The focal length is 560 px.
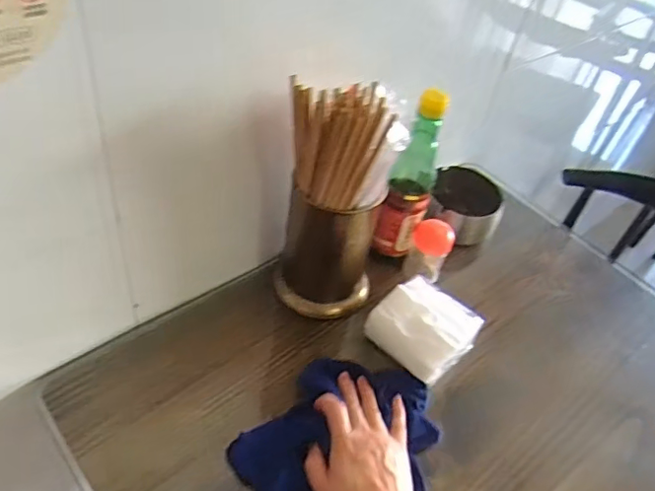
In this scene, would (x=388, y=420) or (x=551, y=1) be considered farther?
(x=551, y=1)

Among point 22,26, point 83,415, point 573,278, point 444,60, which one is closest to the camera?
point 22,26

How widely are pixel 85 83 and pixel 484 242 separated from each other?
1.848 ft

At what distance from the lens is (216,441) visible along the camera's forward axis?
542 millimetres

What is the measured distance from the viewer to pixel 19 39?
1.173 ft

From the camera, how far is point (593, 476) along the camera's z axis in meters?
0.562

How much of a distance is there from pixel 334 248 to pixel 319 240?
0.81 inches

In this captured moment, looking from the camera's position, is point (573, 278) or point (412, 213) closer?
point (412, 213)

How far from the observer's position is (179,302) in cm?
64.0

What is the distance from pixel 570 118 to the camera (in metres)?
1.397

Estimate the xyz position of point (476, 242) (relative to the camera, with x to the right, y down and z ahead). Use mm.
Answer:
(209, -5, 784)

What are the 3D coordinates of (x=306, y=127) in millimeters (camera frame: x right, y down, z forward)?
(-18, -101, 480)

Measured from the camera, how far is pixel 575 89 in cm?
130.1

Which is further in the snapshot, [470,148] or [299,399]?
[470,148]

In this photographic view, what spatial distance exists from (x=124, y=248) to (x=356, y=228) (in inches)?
9.20

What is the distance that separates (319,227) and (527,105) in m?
0.869

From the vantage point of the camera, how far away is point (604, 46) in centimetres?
142.3

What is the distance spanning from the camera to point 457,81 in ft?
4.975

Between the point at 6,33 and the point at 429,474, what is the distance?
513 millimetres

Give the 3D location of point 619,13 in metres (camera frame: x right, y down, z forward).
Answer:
(0.823, -0.653, 1.575)

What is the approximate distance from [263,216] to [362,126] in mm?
224

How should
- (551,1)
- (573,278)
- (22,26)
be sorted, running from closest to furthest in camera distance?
(22,26)
(573,278)
(551,1)

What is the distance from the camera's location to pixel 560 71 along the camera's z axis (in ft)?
5.287
